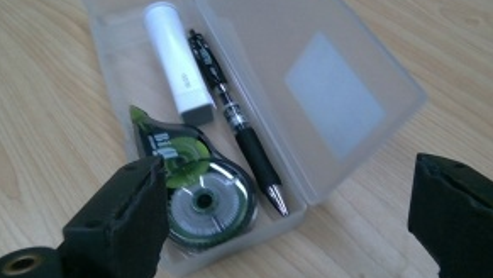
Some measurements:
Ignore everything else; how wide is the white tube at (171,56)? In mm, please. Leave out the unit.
20
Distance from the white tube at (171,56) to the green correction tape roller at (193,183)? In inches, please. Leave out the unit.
3.4
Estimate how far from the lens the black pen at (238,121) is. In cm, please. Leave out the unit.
20.8
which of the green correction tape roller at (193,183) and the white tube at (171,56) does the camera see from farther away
white tube
